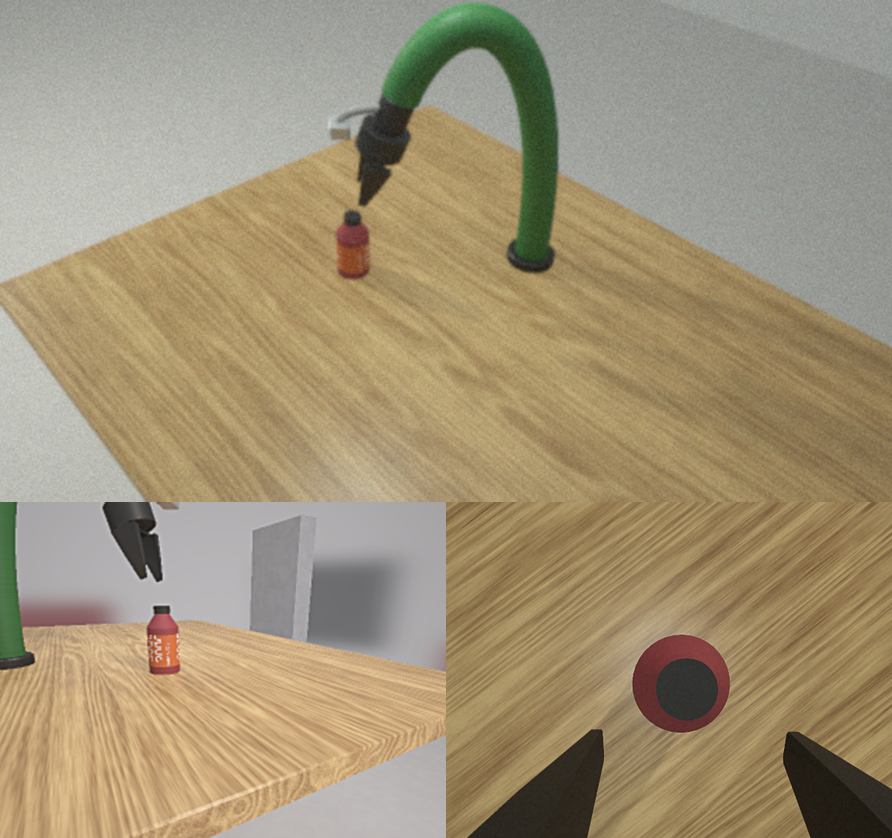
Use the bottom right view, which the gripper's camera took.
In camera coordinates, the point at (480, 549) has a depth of 10.8 inches.
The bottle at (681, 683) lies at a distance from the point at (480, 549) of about 8.6 inches.
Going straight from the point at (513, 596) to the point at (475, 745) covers 5.0 inches.
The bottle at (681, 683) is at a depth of 6.4 inches.
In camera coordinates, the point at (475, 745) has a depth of 11.0 inches.
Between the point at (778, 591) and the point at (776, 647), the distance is 1.9 inches.
